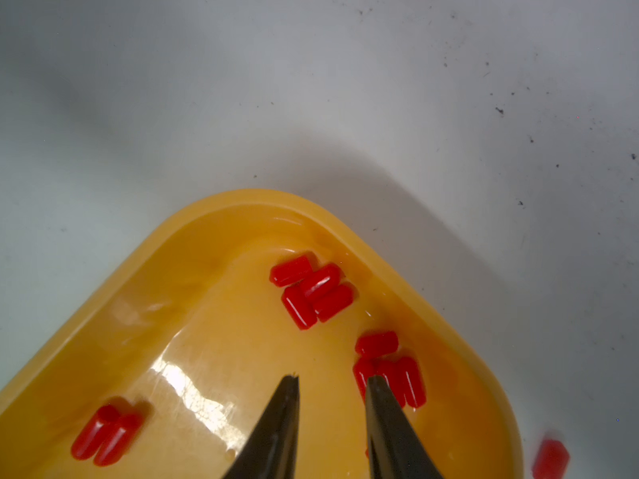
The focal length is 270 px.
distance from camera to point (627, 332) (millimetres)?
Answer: 166
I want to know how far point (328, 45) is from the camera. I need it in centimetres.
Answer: 17.1
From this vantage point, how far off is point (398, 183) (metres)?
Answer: 0.167
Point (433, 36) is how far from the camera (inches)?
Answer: 6.9
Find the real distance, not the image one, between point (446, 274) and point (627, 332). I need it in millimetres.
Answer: 122
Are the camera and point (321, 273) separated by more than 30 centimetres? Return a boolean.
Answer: false
